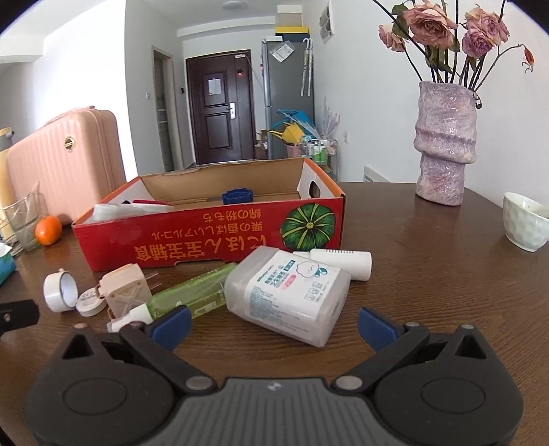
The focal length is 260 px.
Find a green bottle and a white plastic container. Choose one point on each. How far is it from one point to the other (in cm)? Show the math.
Green bottle: pixel (192, 295), depth ≈ 20.2 cm
White plastic container: pixel (291, 295), depth ≈ 17.3 cm
Difference across the image ≈ 8.0 cm
Depth difference = 20.2 - 17.3 = 2.9 cm
Straight-line distance = √(difference across the image² + depth difference²) = √(8.0² + 2.9²) = 8.5 cm
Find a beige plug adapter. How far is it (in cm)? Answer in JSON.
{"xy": [125, 290], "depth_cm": 19.5}
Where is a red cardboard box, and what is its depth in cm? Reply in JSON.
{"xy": [206, 240], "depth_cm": 26.7}
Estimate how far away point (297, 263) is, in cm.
20.4
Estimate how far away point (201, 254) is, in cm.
27.7
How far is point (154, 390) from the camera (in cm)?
4.9
